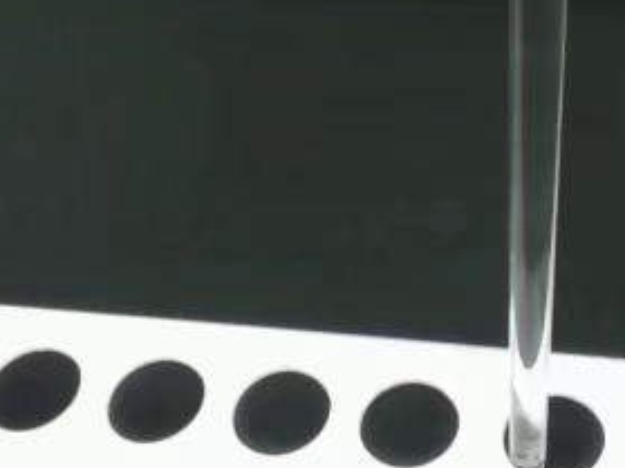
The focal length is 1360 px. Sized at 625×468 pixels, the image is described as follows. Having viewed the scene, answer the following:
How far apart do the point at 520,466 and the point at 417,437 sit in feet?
0.32

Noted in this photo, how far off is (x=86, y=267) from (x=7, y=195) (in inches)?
1.70

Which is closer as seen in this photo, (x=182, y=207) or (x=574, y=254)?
(x=574, y=254)

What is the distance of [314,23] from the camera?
0.50 metres

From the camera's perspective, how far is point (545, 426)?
0.30m

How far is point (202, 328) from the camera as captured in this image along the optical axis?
1.067ft

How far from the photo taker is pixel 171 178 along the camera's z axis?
468mm

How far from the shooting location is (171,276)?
1.457ft

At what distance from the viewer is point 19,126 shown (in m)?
0.49

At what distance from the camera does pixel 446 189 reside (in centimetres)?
44.8

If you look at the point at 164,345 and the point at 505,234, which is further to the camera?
the point at 505,234

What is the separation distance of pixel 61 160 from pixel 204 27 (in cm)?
7.3

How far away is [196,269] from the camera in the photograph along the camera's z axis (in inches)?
17.50

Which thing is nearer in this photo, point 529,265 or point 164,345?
point 164,345

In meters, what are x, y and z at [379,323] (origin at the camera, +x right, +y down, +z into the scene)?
(0.021, 0.028, 0.423)

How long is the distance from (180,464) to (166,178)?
0.586ft

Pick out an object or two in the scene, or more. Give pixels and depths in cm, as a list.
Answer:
- rod (536,66): 47.4 cm

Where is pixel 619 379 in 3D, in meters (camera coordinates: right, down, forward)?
(0.067, 0.032, 0.298)
